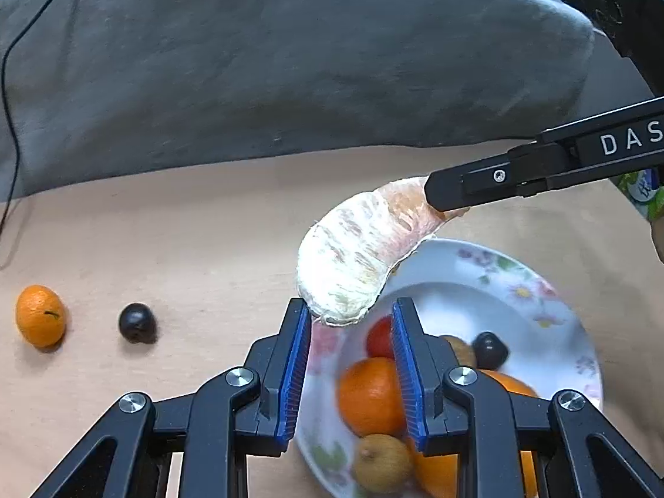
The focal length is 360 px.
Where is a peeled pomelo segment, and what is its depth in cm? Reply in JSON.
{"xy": [347, 255], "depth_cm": 14.1}
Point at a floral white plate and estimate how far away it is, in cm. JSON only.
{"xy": [464, 287], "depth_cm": 22.2}
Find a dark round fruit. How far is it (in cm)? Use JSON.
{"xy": [491, 351], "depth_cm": 18.4}
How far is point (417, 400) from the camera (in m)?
0.073
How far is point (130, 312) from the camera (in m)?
0.172
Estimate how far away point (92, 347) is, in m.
0.163
